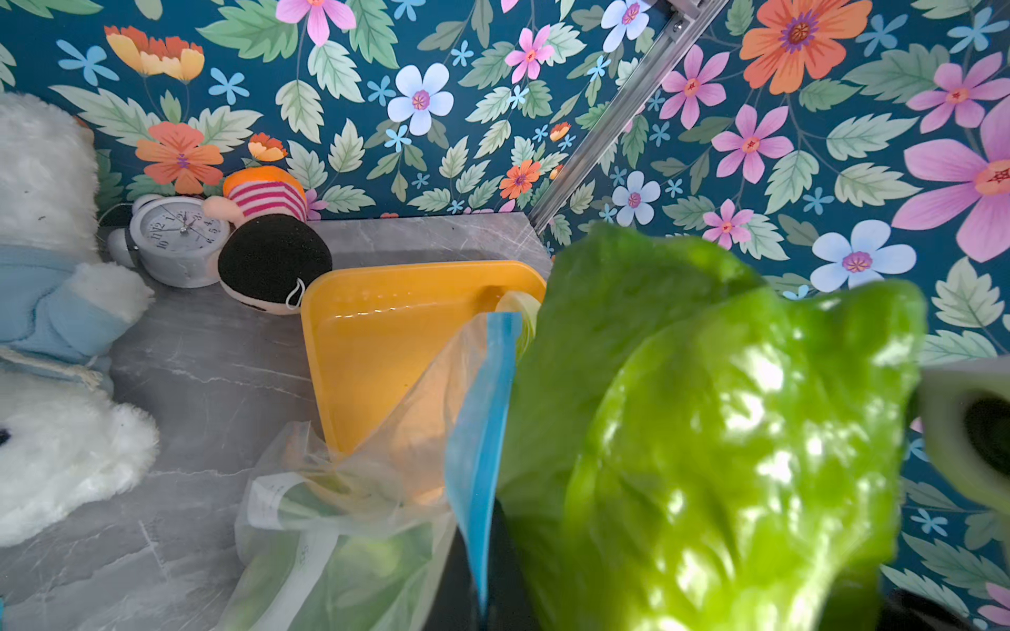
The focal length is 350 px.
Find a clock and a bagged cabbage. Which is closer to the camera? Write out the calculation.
Clock: pixel (170, 240), depth ~ 35.3 cm
Bagged cabbage: pixel (784, 393), depth ~ 5.7 cm
Comparison: 5.7 < 35.3
Closer to the camera: bagged cabbage
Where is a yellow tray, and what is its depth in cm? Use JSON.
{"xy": [380, 316], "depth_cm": 46.9}
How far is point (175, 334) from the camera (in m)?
0.358
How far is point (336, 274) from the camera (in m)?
0.391
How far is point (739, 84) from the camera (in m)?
0.487
